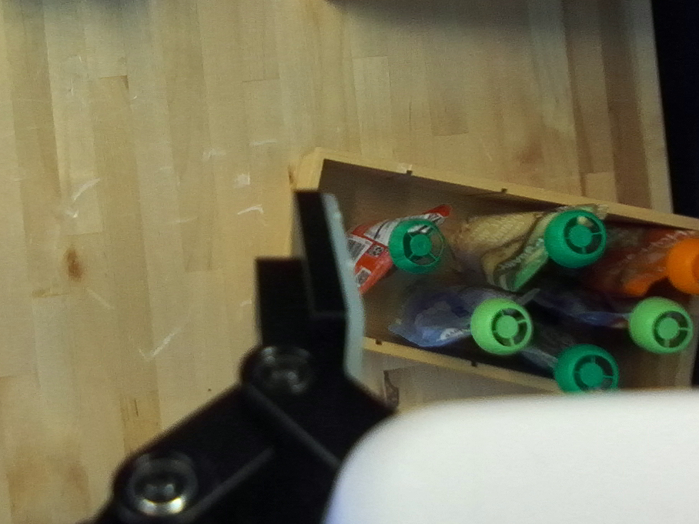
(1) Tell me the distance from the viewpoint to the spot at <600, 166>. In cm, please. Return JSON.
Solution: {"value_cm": 65.5}
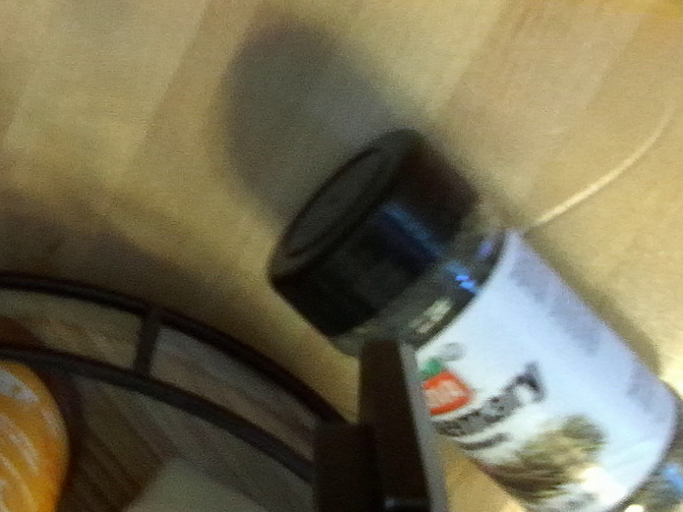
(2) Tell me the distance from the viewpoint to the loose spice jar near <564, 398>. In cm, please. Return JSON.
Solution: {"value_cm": 21.4}
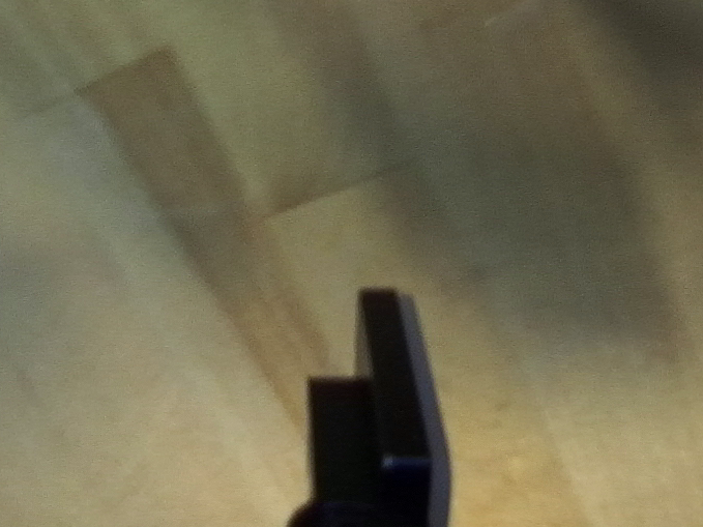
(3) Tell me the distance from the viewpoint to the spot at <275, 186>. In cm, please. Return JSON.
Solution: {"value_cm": 17.8}
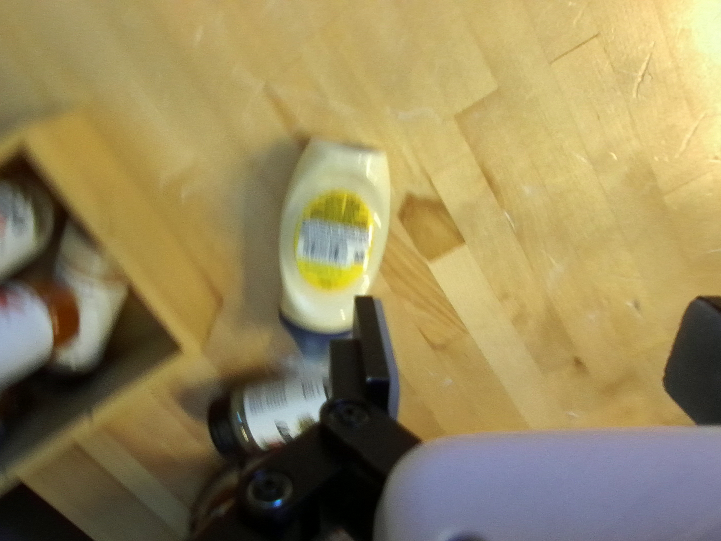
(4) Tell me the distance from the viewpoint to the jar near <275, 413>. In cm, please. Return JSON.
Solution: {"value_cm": 34.2}
